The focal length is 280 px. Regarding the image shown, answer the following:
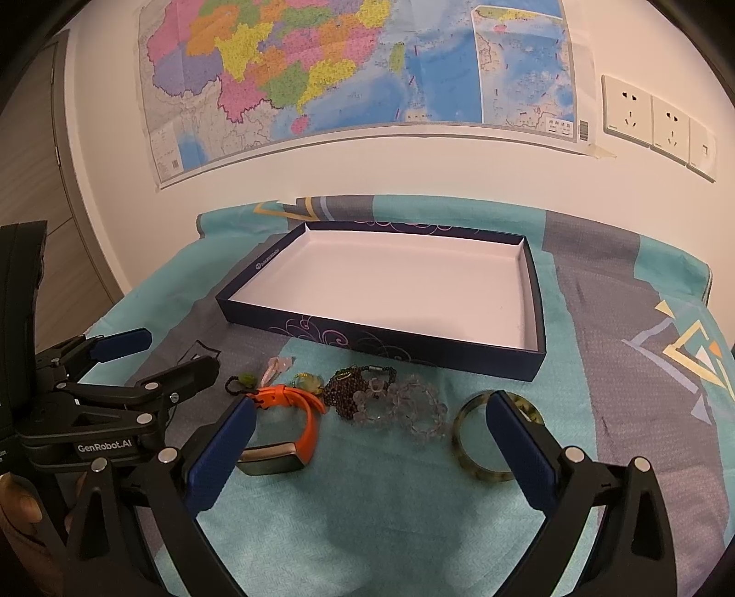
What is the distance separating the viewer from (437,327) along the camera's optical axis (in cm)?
23.4

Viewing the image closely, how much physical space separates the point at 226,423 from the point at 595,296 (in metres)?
0.336

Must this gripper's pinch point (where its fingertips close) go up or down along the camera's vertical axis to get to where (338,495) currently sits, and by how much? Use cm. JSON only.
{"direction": "down", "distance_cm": 6.6}

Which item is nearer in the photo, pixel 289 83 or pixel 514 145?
pixel 514 145

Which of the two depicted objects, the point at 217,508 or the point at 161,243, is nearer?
the point at 217,508

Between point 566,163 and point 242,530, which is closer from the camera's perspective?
point 242,530

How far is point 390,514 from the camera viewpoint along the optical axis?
0.127 m

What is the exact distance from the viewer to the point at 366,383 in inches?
7.62

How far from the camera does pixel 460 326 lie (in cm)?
23.1

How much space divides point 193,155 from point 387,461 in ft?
2.234

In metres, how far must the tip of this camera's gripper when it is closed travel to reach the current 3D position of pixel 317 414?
0.072

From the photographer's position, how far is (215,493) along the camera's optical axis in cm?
6.5

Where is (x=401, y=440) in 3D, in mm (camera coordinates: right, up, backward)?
(20, -76, -163)

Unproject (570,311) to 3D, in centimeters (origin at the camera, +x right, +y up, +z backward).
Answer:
(19.7, 0.6, -22.5)

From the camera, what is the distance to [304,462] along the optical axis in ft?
0.487

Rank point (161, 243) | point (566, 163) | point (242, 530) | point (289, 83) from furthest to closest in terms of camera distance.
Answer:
point (161, 243), point (289, 83), point (566, 163), point (242, 530)

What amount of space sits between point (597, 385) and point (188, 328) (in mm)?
406

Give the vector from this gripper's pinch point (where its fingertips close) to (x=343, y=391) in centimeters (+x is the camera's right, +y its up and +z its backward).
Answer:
(-1.9, -1.4, -5.9)

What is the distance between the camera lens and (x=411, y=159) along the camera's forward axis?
357mm

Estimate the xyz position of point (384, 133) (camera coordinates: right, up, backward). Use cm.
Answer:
(2.2, 26.5, -34.3)

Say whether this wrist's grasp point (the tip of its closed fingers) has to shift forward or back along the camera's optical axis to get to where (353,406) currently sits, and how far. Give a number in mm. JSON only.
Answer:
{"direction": "forward", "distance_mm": 51}

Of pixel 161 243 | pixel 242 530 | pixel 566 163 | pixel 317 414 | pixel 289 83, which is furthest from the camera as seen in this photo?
pixel 161 243

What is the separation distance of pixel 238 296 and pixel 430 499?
0.265 metres

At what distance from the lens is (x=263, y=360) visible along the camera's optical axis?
230mm

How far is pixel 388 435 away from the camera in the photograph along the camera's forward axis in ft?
0.548

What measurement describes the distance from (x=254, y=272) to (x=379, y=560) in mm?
304

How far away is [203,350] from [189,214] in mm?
539
